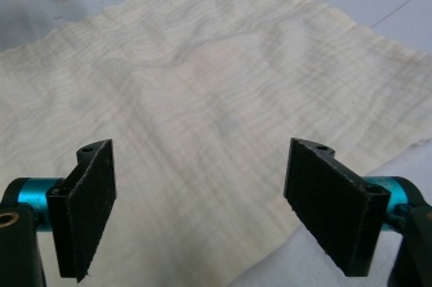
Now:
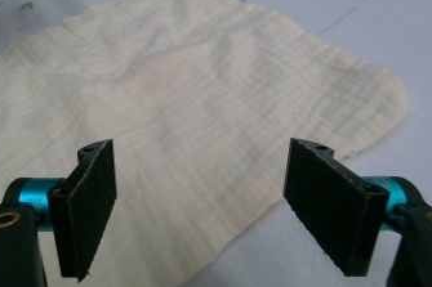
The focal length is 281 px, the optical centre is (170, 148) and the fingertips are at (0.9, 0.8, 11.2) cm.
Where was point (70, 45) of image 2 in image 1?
[112, 33]
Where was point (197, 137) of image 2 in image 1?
[256, 122]
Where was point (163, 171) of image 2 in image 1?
[223, 154]
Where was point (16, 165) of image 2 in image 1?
[67, 145]
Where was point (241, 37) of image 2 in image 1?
[292, 28]
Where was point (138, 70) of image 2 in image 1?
[188, 56]
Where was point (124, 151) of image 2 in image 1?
[181, 134]
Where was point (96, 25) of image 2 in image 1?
[137, 14]
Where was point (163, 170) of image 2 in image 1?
[223, 153]
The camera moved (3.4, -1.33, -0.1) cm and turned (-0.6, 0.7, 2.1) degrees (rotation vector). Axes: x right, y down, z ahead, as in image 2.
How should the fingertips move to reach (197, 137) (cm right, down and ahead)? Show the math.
Match in image 1: (256, 122)
Lens distortion: small
Without the rotation = (256, 122) rotated by (0.6, -0.7, -2.1) degrees = (251, 116)
Disparity in x = 251 - 197 = 54 px
Pixels from centre = 251 - 170 = 81 px
Depth = (focal length * move right - pixels from centre * move ahead) / disparity = (281 * 3.4 - 81 * (-0.1)) / 54 = (955.4 - (-8.1)) / 54 = 963.5 / 54 = 17.8 cm
Right of the camera = (x - centre x) * depth / focal length = (197 - 170) * 17.8 / 281 = 1.7 cm
Down from the camera = (y - centre y) * depth / focal length = (137 - 148) * 17.8 / 281 = -0.7 cm
From the fingertips = (right, down, depth) - fingertips = (1.7, -0.7, 17.8) - (0.9, 0.8, 11.2) = (0.8, -1.5, 6.6) cm
Would the fingertips close on that exact spot? no
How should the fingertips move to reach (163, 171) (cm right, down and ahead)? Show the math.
Match in image 1: (223, 154)
Lens distortion: small
Without the rotation = (223, 154) rotated by (0.6, -0.7, -2.1) degrees = (220, 149)
Disparity in x = 220 - 163 = 57 px
Pixels from centre = 220 - 170 = 50 px
Depth = (focal length * move right - pixels from centre * move ahead) / disparity = (281 * 3.4 - 50 * (-0.1)) / 57 = (955.4 - (-5)) / 57 = 960.4 / 57 = 16.8 cm
Right of the camera = (x - centre x) * depth / focal length = (163 - 170) * 16.8 / 281 = -0.4 cm
Down from the camera = (y - centre y) * depth / focal length = (171 - 148) * 16.8 / 281 = 1.4 cm
From the fingertips = (right, down, depth) - fingertips = (-0.4, 1.4, 16.8) - (0.9, 0.8, 11.2) = (-1.3, 0.6, 5.6) cm
Would the fingertips close on that exact spot? no
